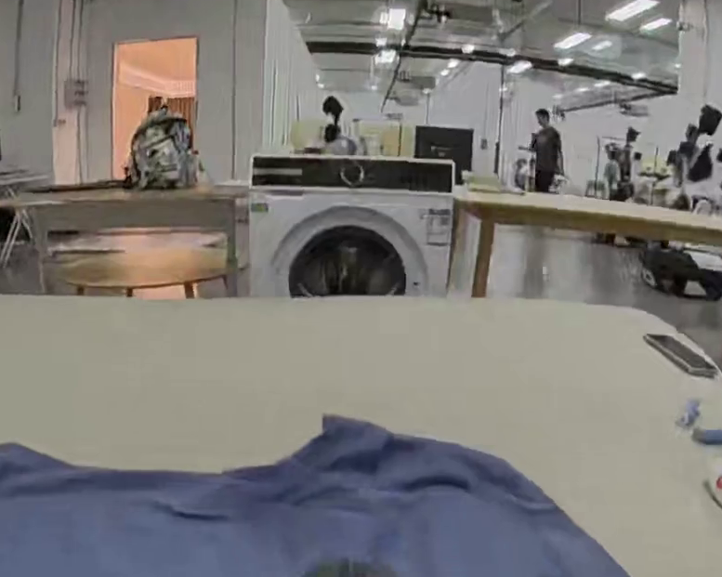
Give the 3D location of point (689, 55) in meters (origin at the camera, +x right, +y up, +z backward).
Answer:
(4.182, 3.067, -5.562)

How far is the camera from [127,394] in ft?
1.940

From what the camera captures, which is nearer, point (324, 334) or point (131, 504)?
point (131, 504)

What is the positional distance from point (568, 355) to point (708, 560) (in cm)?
46.5

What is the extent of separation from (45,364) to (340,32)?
8.505 meters

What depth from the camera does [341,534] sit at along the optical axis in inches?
14.05

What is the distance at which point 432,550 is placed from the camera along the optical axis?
342 mm

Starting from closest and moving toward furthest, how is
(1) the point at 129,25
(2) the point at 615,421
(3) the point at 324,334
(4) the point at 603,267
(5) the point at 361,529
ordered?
(5) the point at 361,529 < (2) the point at 615,421 < (3) the point at 324,334 < (4) the point at 603,267 < (1) the point at 129,25

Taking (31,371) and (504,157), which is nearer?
(31,371)

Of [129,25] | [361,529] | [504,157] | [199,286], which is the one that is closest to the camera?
[361,529]

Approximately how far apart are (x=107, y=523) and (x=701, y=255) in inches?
180.04

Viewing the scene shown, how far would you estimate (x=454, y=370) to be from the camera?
0.712m

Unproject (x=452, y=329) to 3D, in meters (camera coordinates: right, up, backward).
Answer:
(0.155, -0.069, -0.890)

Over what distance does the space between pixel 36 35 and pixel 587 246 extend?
7127mm

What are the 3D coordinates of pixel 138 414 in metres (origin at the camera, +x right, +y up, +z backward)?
(-0.248, -0.138, -0.543)

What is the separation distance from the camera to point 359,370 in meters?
0.699

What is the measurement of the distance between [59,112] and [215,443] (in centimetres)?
644.8

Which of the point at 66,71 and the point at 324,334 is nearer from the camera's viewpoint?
the point at 324,334

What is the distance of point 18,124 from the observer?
5273 mm

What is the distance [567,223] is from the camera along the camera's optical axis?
1.522 m

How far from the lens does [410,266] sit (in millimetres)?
1560

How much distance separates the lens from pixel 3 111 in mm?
5205

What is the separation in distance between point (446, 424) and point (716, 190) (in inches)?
163.98
